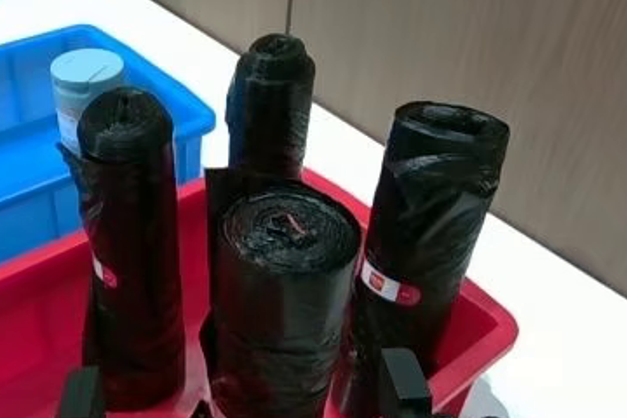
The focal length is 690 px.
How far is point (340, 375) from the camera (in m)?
0.339
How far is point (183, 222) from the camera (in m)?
0.386
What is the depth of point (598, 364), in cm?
38.5
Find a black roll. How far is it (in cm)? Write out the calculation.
Location: (272, 80)
Endpoints: (227, 98), (308, 108)
Apparent span = √((308 - 227)² + (108 - 98)²) = 82 px
Actual span ≈ 4.0 cm
Depth = focal length · actual span / apparent span = 690 · 4.0 / 82 = 33.7 cm
